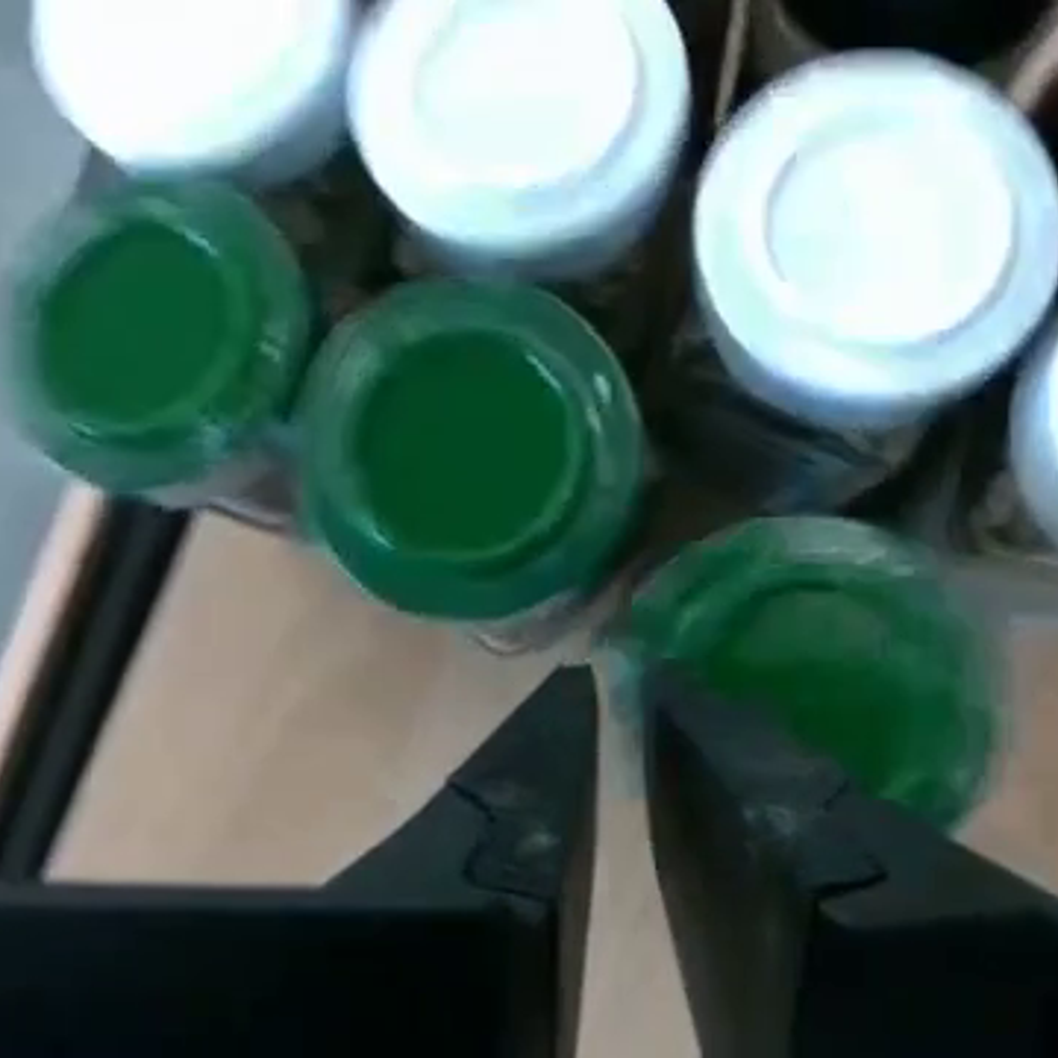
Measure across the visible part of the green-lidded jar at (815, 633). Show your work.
Actual size: about 4.3 cm
Edge pixels: (664, 562), (996, 719)
Size in the image = sqrt((996 - 664)^2 + (719 - 562)^2) = 367 px
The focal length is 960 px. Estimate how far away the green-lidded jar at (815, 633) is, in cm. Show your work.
Distance from the camera = focal length * actual size / size in the image = 960 * 4.3 / 367 = 11.2 cm
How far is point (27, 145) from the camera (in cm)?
117.6
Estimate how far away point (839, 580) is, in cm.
11.3
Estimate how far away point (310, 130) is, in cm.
13.1
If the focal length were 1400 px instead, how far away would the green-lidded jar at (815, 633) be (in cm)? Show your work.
Distance from the camera = focal length * actual size / size in the image = 1400 * 4.3 / 367 = 16.4 cm
